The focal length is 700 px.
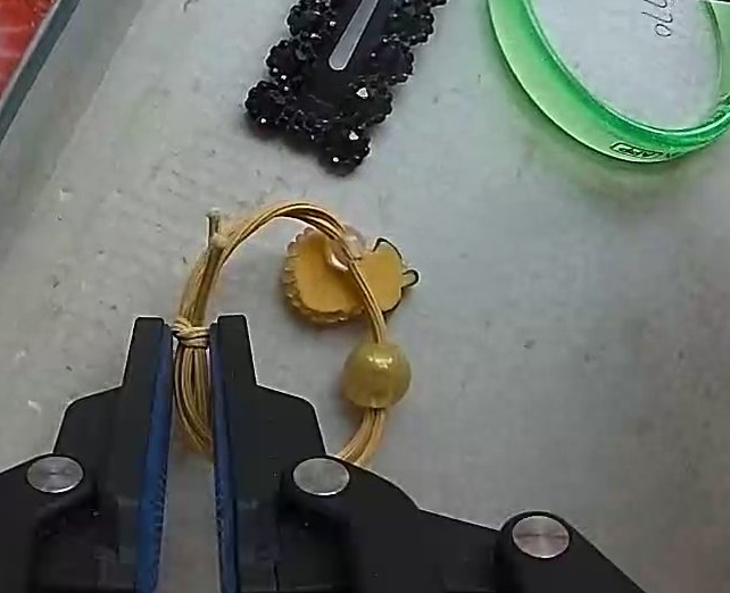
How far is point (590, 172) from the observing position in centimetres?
15.9

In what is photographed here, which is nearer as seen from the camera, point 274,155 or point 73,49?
point 73,49

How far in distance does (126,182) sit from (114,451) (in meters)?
0.07

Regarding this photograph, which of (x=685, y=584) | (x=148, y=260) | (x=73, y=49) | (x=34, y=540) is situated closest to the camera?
(x=34, y=540)

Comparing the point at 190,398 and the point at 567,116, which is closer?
the point at 190,398

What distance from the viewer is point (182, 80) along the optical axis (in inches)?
5.69

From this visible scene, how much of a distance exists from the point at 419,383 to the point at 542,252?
0.04 meters

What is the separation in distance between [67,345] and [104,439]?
2.14 inches

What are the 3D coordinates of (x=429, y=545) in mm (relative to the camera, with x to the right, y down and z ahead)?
(8, 29, 78)

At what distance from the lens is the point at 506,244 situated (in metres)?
0.15

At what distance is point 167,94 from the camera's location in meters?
0.14

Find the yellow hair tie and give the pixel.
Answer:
[315, 306]

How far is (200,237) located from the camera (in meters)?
0.14

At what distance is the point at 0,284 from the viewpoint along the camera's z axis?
0.13 m

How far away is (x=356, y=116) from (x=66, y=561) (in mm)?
106

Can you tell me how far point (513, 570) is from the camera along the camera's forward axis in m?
0.07

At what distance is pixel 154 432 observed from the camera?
0.304ft

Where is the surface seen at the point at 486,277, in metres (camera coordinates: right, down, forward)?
(0.027, -0.003, 0.153)
